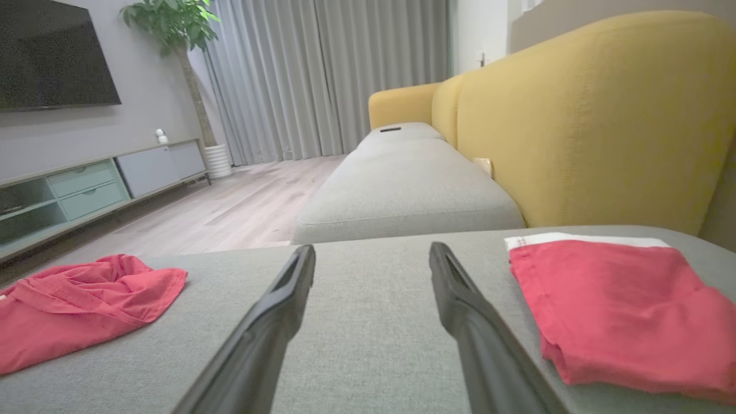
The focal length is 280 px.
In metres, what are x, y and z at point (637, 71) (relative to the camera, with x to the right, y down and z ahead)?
(0.438, -0.259, 0.438)

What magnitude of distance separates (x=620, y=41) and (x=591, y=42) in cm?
4.2

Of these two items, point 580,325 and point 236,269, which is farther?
point 236,269

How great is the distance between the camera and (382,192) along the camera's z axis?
2.422 ft

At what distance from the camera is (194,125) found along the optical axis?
3.302m

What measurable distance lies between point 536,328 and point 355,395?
16.3 cm

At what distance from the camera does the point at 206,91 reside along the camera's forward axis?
349.6 centimetres

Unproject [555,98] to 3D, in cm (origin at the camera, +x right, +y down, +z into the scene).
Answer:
(35.5, -25.1, 52.8)

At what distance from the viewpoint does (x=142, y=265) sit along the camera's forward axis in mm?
426

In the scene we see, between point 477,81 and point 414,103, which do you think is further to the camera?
point 414,103

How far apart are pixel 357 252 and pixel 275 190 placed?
7.282 feet

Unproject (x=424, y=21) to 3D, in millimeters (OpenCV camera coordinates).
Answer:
(631, -2381, 3172)

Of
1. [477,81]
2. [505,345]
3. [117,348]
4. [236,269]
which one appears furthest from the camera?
[477,81]

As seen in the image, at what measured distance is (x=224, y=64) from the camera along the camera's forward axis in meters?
3.493

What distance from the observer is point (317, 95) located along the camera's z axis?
11.741 feet

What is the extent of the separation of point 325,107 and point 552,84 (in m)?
3.470

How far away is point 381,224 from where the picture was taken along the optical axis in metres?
0.662

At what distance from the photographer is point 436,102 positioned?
2.291 meters

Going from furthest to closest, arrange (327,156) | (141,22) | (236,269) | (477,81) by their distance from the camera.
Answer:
(327,156) → (141,22) → (477,81) → (236,269)

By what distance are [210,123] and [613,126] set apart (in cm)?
402.8

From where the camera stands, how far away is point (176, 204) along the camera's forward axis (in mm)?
2435

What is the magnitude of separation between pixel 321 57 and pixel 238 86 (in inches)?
44.97

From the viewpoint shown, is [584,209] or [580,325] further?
[584,209]
